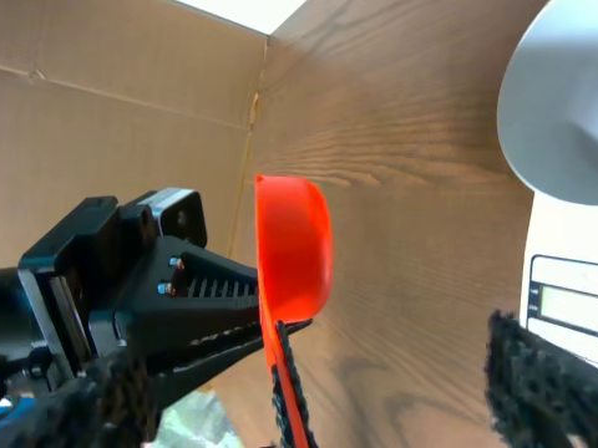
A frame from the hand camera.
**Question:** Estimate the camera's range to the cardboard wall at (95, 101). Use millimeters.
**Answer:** The cardboard wall at (95, 101) sits about 778 millimeters away.

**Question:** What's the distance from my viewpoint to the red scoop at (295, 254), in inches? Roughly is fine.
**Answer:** Its depth is about 6 inches.

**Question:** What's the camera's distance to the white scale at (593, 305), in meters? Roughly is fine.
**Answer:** 0.22 meters or so.

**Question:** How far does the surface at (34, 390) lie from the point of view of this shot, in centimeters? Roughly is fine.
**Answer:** About 16 centimeters from the camera.

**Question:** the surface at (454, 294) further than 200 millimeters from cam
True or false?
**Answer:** true

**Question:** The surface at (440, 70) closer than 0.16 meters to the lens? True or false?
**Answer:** false

